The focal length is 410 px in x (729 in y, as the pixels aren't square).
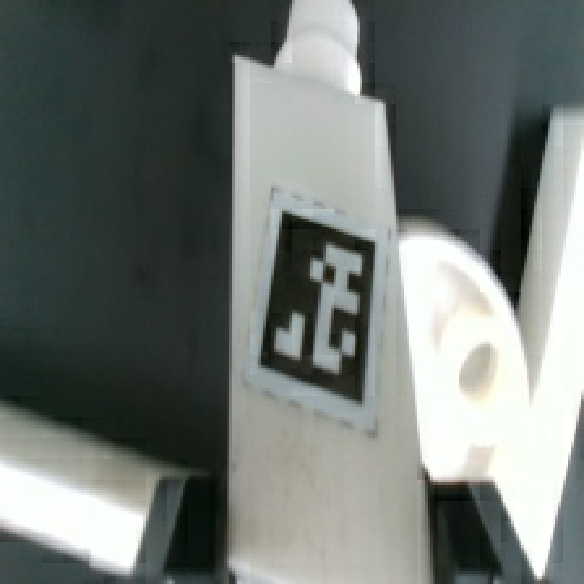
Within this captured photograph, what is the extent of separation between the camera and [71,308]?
8.95 inches

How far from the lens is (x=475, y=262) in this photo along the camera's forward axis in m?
0.197

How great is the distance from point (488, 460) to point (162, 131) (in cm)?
18.9

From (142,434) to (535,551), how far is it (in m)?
0.211

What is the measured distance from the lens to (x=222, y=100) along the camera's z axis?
21.0cm

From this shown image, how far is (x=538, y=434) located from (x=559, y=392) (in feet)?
0.047

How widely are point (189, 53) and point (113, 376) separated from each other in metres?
0.109

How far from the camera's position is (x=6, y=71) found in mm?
211

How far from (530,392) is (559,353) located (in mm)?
16

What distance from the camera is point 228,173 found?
0.214m

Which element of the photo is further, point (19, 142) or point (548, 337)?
point (19, 142)

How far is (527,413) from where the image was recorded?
0.641ft

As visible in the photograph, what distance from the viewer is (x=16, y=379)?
0.768 ft

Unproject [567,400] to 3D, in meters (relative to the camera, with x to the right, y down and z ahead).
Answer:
(0.126, 0.029, 0.192)

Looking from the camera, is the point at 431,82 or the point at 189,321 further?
the point at 189,321

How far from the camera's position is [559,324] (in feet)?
0.613

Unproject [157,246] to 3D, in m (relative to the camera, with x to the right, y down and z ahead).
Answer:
(-0.074, -0.012, 0.221)

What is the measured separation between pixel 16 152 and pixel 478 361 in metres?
0.247

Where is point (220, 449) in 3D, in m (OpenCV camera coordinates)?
(-0.044, 0.052, 0.236)

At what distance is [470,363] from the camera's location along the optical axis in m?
0.212
